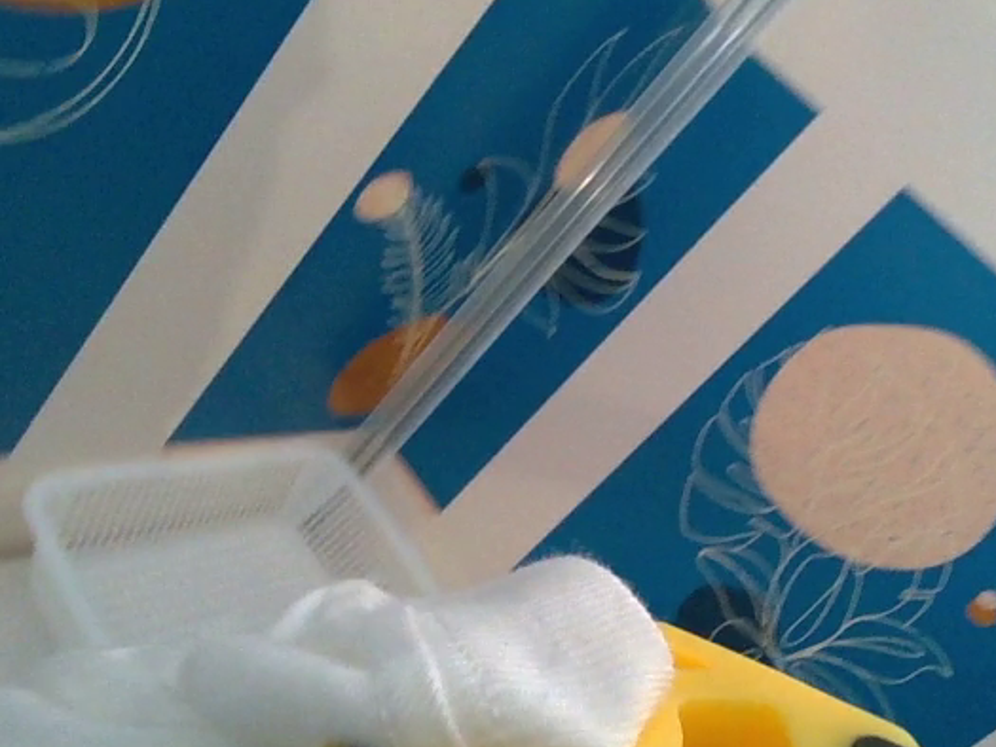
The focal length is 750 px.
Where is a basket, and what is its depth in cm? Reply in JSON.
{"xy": [162, 550], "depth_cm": 73.2}
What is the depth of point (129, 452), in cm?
64.2
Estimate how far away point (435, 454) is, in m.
0.900
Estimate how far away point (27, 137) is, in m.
0.392
